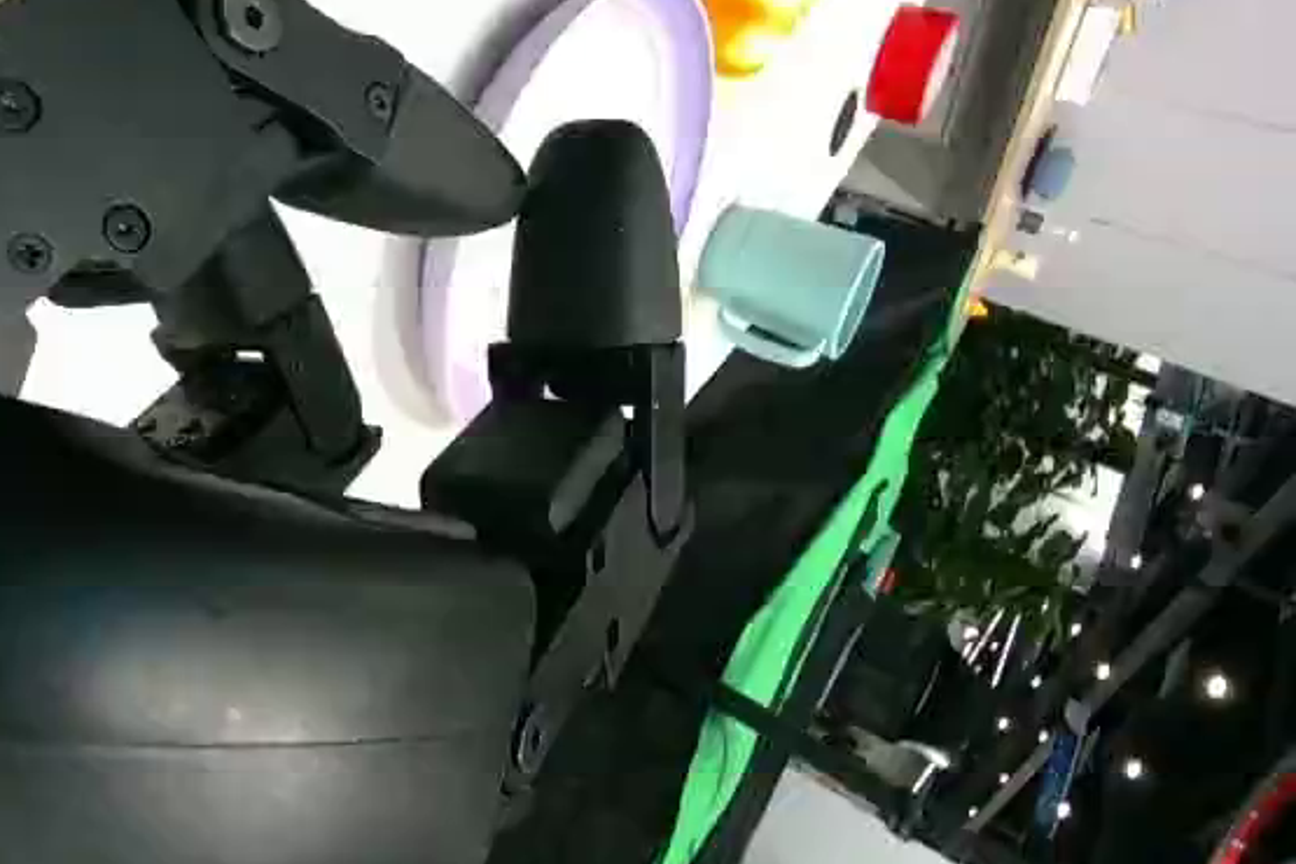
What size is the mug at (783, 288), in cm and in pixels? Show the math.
Physical span ≈ 10.7 cm
Edge pixels: (697, 266), (864, 310)
Span in the image = √((864 − 697)² + (310 − 266)²) = 173 px
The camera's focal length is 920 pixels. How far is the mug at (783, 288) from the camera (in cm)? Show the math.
Distance = focal length × physical span ÷ span in the image = 920 × 10.7 ÷ 173 = 56.9 cm
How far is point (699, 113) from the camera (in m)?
0.408
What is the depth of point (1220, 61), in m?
1.750
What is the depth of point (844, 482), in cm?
96.9
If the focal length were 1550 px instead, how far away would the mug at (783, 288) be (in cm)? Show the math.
Distance = focal length × physical span ÷ span in the image = 1550 × 10.7 ÷ 173 = 95.9 cm
